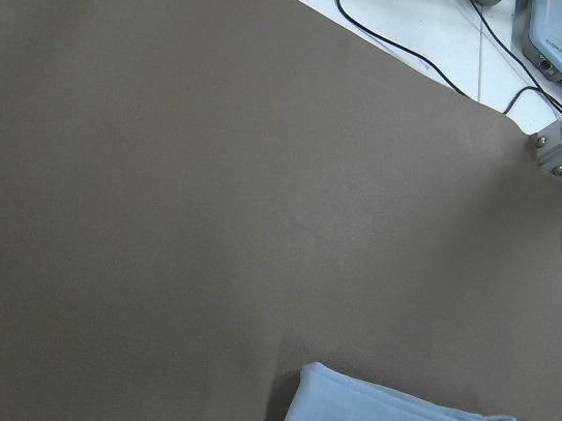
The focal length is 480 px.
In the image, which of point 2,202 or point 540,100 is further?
point 540,100

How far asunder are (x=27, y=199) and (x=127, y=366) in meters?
0.08

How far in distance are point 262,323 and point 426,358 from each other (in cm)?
9.3

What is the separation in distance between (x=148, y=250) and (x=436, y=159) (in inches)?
7.86

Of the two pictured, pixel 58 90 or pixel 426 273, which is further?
pixel 426 273

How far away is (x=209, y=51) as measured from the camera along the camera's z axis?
0.911 feet

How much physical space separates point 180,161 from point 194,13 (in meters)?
0.10

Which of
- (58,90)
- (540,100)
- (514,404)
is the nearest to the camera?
(58,90)

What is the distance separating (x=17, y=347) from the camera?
179 mm

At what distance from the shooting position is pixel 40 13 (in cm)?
24.2

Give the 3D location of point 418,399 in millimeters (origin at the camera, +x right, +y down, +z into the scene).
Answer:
(67, 92, 232)

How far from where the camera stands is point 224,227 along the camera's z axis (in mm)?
234

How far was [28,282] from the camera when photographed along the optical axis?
7.45 inches

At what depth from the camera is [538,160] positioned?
1.175 ft

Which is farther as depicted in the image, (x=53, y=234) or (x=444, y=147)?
(x=444, y=147)

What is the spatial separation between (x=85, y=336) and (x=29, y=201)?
0.201ft

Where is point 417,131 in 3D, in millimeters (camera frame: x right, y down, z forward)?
(92, -53, 323)

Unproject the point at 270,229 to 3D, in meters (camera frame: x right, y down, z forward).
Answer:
(-0.005, 0.009, 0.244)

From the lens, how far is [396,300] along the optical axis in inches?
10.11

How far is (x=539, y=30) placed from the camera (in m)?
0.64

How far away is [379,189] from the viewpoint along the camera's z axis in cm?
28.6

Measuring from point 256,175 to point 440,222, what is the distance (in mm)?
122

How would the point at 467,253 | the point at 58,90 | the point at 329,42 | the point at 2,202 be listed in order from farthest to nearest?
the point at 329,42 > the point at 467,253 > the point at 58,90 > the point at 2,202
